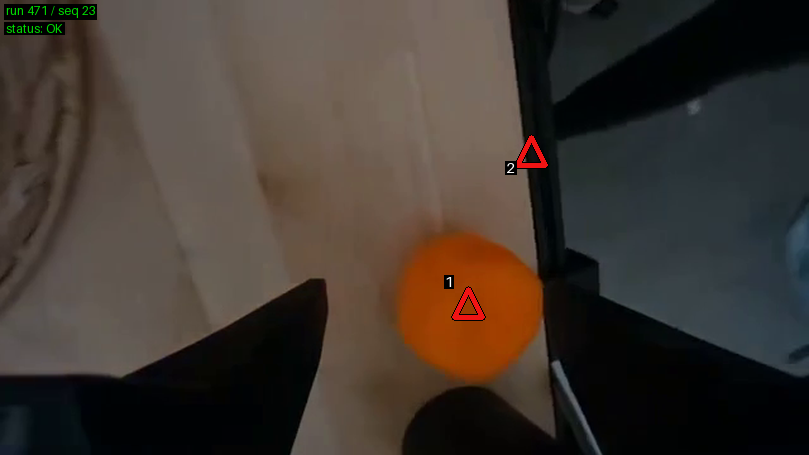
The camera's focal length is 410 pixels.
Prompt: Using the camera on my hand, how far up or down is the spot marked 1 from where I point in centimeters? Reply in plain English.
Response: Should be 6 cm down.

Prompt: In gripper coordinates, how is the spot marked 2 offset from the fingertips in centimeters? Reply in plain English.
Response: It needs 7 cm right, 1 cm up and 18 cm forward.

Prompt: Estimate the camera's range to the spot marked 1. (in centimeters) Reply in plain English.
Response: 22 cm.

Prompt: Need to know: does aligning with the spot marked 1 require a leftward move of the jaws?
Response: no

